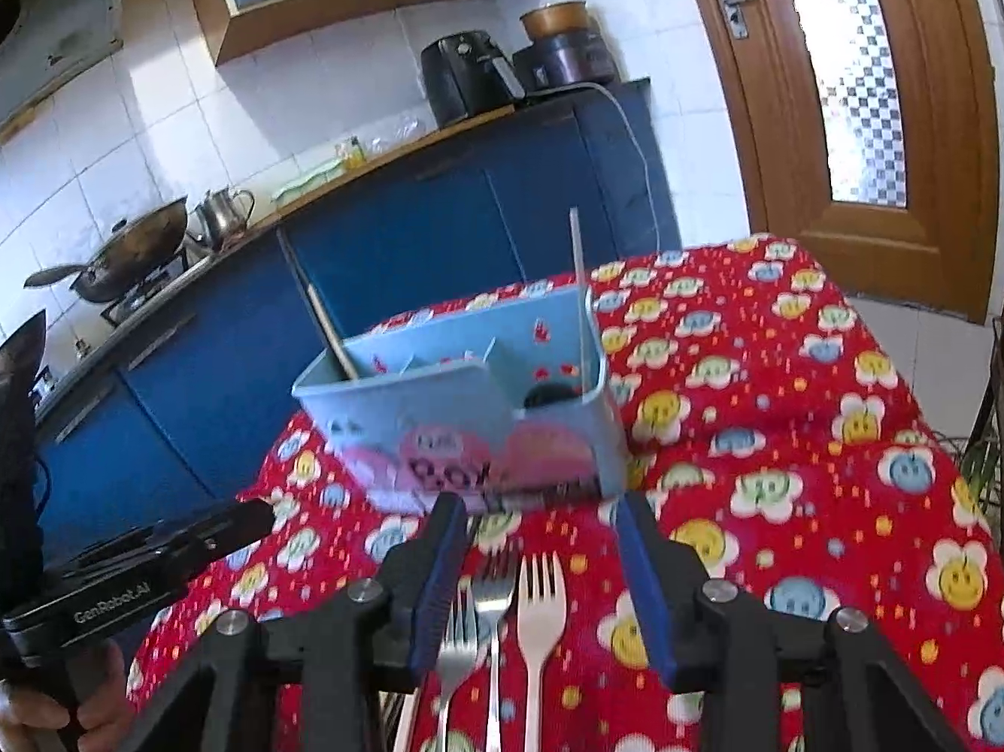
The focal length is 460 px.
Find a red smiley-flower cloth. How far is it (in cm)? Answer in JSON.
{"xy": [819, 508], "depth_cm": 20.1}
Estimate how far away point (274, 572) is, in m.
0.289
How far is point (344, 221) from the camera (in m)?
0.765
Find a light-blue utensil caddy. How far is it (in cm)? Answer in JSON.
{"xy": [434, 416], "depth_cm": 24.1}
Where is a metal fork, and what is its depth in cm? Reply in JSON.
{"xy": [459, 647], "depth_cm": 20.8}
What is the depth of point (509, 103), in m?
1.123
